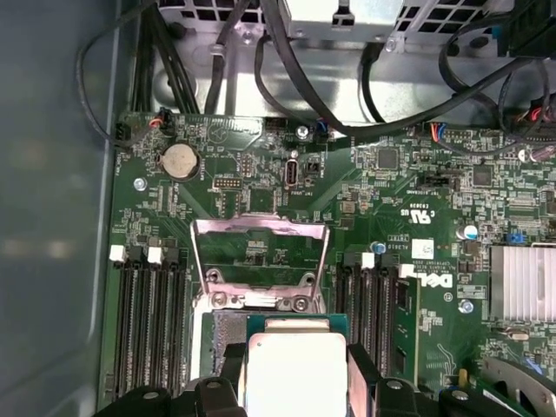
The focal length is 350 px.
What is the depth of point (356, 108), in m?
0.222
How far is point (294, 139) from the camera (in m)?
0.207
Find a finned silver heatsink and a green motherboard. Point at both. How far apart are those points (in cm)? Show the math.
Finned silver heatsink: pixel (524, 271), depth ~ 19.3 cm
Green motherboard: pixel (379, 234), depth ~ 20.4 cm
Difference in the image plane ~ 8.2 cm
Depth difference = 20.4 - 19.3 = 1.1 cm
Straight-line distance = sqrt(difference in the image plane**2 + depth difference**2) = sqrt(8.2**2 + 1.1**2) = 8.3 cm
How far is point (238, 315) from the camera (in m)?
0.194
